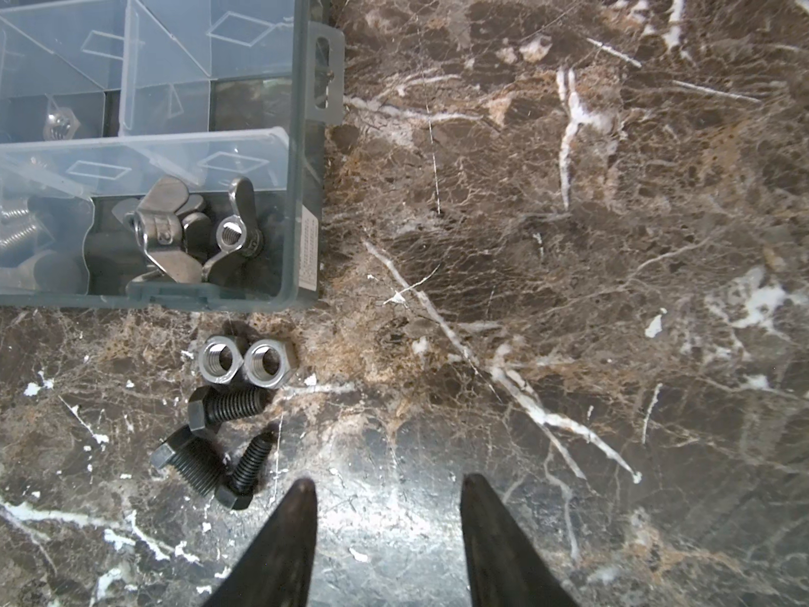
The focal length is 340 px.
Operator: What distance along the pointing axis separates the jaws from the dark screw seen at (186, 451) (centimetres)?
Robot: 6.3 cm in the pointing direction.
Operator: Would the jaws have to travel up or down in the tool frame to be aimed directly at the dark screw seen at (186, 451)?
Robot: Shift down.
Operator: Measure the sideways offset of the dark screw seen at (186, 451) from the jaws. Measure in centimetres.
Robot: It comes to 10.3 cm left.
